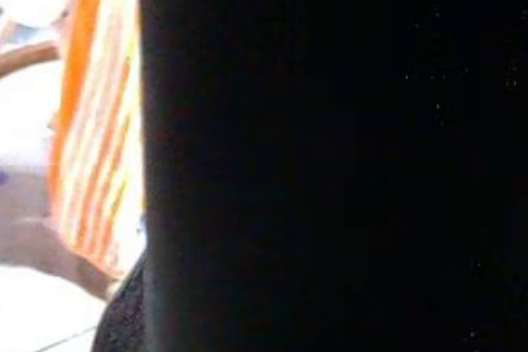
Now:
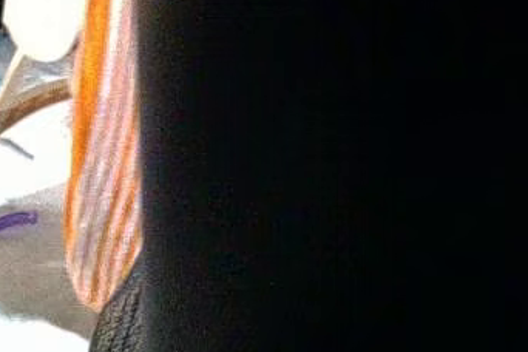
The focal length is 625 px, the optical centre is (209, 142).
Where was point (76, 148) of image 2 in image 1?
[64, 108]
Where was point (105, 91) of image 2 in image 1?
[96, 55]
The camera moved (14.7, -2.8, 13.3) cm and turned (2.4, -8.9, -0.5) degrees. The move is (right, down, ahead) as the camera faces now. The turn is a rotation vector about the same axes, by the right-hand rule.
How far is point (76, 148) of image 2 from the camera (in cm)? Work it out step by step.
Same point in image 1: (64, 108)
Lens distortion: small
With the camera's turn undone = (64, 108) rotated by (-2.4, 8.9, 0.5) degrees = (164, 134)
Shift in x = 164 - 76 = 88 px
Pixels from centre = 164 - 209 = -45 px
Depth = (focal length · move right - pixels from centre · move ahead) / shift = (625 · 14.7 - (-45) · 13.3) / 88 = (9187.5 - (-598.5)) / 88 = 9786 / 88 = 111.2 cm
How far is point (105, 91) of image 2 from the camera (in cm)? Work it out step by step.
Same point in image 1: (96, 55)
Lens distortion: small
With the camera's turn undone = (96, 55) rotated by (-2.4, 8.9, 0.5) degrees = (195, 82)
Shift in x = 195 - 105 = 90 px
Pixels from centre = 195 - 209 = -14 px
Depth = (focal length · move right - pixels from centre · move ahead) / shift = (625 · 14.7 - (-14) · 13.3) / 90 = (9187.5 - (-186.2)) / 90 = 9373.7 / 90 = 104.2 cm
